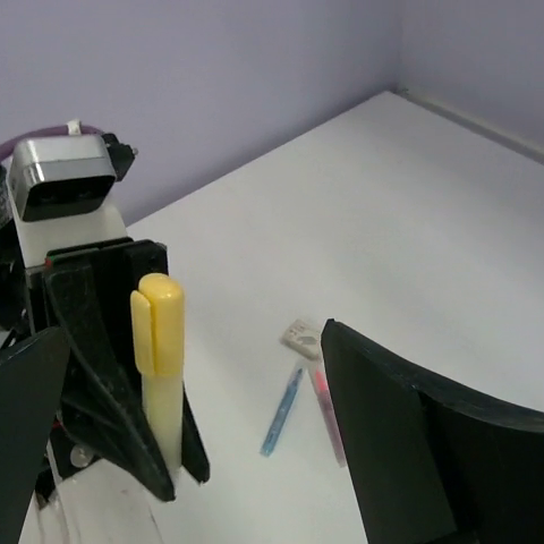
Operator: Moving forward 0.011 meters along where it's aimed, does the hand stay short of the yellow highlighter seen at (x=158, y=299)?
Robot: yep
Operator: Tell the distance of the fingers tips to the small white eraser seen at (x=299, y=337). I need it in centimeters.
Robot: about 40.8 centimeters
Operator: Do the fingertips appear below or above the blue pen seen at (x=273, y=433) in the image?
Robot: above
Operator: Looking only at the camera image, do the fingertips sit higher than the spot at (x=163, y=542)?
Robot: yep
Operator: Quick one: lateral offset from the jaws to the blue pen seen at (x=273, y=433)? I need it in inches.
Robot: 2.9 inches right
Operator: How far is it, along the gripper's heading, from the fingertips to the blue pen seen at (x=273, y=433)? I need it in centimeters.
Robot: about 9.6 centimeters
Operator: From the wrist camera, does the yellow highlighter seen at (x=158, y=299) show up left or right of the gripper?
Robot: left
